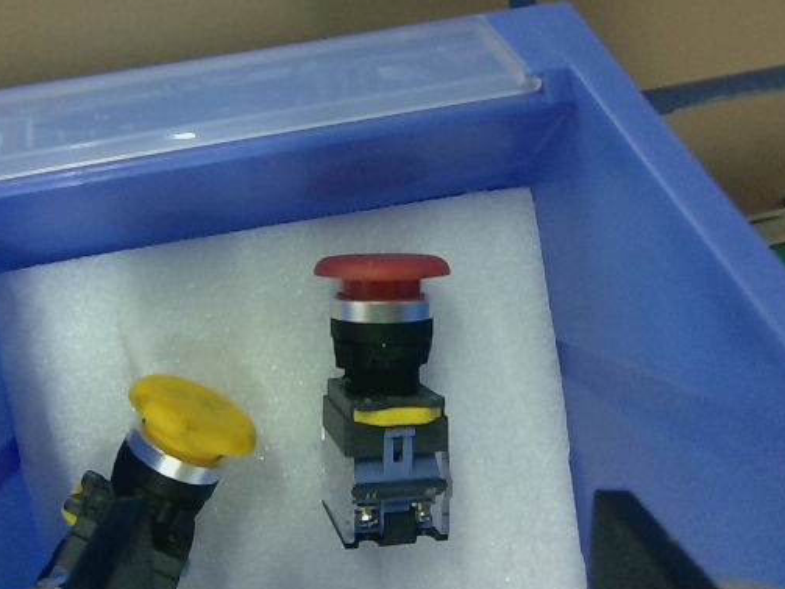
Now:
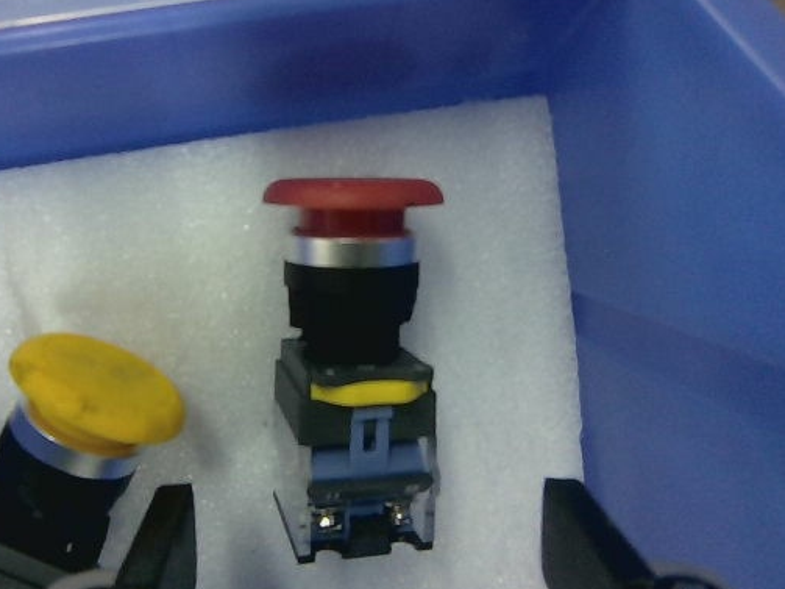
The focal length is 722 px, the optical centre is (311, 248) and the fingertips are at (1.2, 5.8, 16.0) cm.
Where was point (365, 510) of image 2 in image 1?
[396, 508]
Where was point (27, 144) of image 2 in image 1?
[135, 233]
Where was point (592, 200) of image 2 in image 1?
[567, 267]
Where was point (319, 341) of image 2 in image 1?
[358, 378]
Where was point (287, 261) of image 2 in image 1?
[333, 318]
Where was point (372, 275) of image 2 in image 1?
[398, 328]
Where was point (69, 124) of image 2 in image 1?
[166, 214]
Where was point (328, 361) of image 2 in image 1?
[366, 393]
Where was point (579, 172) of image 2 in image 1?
[557, 247]
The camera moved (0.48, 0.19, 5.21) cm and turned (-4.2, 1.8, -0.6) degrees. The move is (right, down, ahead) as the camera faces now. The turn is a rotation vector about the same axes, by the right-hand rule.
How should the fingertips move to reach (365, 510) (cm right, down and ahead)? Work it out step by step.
Match in image 1: (396, 508)
Lens distortion: small
With the camera's turn undone = (396, 508) rotated by (4.2, -1.8, 0.6) degrees = (369, 450)
Shift in y = 450 − 510 = -60 px
Pixels from centre = 450 − 248 = 202 px
Depth = (focal length × move down − pixels from centre × move ahead) ÷ shift = (722 × 0.19 − 202 × 5.21) ÷ (-60) = (137.18 − 1052.42) ÷ (-60) = -915.24 ÷ (-60) = 15.3 cm
Right of the camera = (x − centre x) × depth ÷ focal length = (365 − 311) × 15.3 ÷ 722 = 1.1 cm
Down from the camera = (y − centre y) × depth ÷ focal length = (510 − 248) × 15.3 ÷ 722 = 5.6 cm
Offset = (right, down, depth) − fingertips = (1.1, 5.6, 15.3) − (1.2, 5.8, 16.0) = (-0.1, -0.2, -0.7) cm
Would the fingertips close on that exact spot? yes
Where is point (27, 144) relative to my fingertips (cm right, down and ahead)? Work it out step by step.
Match in image 1: (135, 233)
Lens distortion: small
With the camera's turn undone = (135, 233) rotated by (4.2, -1.8, 0.6) degrees = (110, 178)
Shift in x = 110 − 27 = 83 px
Pixels from centre = 110 − 311 = -201 px
Depth = (focal length × move right − pixels from centre × move ahead) ÷ shift = (722 × 0.48 − (-201) × 5.21) ÷ 83 = (346.56 − (-1047.21)) ÷ 83 = 1393.77 ÷ 83 = 16.8 cm
Right of the camera = (x − centre x) × depth ÷ focal length = (27 − 311) × 16.8 ÷ 722 = -6.6 cm
Down from the camera = (y − centre y) × depth ÷ focal length = (144 − 248) × 16.8 ÷ 722 = -2.4 cm
Offset = (right, down, depth) − fingertips = (-6.6, -2.4, 16.8) − (1.2, 5.8, 16.0) = (-7.8, -8.2, 0.8) cm
Would the fingertips close on that exact spot? no
